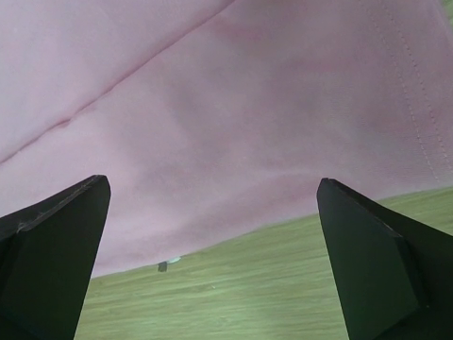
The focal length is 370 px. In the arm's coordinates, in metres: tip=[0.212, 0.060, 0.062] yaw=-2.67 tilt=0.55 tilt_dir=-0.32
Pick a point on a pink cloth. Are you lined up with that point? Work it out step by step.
Pink cloth: pixel (217, 61)
Going straight down, the gripper lands at: (251, 132)
Error right in the image ≈ -0.019 m
Error up in the image ≈ 0.035 m
Image right, in the arm's axes = (cos(yaw), sin(yaw)) = (cos(-2.67), sin(-2.67)) = (-0.891, -0.454)
Image up, in the arm's axes = (-sin(yaw), cos(yaw)) = (0.454, -0.891)
Move = error right × image right + error up × image up = -0.019 × (-0.891, -0.454) + 0.035 × (0.454, -0.891) = (0.033, -0.023) m
New position = tip + move = (0.212, 0.060) + (0.033, -0.023) = (0.245, 0.037) m
Length of the move = √(0.033² + (-0.023)²) = 0.040 m
Lined up (within 0.02 m)? 0.040 ≥ 0.02, so no
